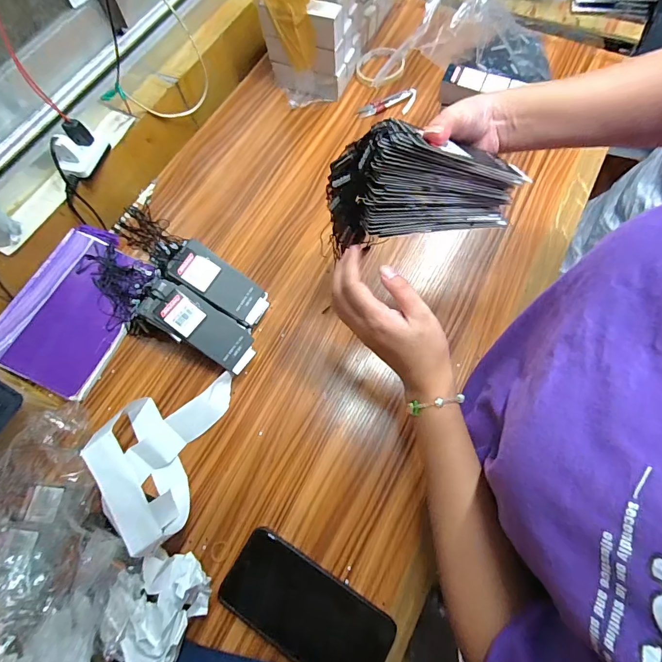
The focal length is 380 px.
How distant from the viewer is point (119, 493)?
14.63 inches

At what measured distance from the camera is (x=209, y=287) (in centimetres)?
47.4

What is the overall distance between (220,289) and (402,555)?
371 mm

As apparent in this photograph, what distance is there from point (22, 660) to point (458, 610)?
1.315 ft

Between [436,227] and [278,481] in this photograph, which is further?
[278,481]

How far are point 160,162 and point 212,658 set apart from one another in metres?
0.666

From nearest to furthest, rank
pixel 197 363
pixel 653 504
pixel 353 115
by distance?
pixel 653 504 < pixel 197 363 < pixel 353 115

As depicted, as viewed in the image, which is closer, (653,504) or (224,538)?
(653,504)

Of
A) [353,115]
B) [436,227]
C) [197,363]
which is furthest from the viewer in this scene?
[353,115]

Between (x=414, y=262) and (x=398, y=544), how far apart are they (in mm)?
353

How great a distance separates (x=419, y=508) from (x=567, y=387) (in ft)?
0.939

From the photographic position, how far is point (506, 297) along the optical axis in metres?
0.526

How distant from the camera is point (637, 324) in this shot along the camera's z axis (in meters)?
0.211

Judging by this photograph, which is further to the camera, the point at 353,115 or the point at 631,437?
the point at 353,115

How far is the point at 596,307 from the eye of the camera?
0.750 feet

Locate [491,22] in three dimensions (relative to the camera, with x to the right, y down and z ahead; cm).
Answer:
(26.9, -51.8, 62.5)

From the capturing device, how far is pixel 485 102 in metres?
0.333

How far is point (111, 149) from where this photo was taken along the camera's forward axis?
21.71 inches

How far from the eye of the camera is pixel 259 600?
0.391m

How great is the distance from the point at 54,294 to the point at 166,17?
443 mm

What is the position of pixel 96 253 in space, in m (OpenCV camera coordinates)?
(-0.333, -0.111, 0.541)

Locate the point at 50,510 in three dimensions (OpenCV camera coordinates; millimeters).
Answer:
(-302, 192, 420)

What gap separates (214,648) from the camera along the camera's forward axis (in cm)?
39.3
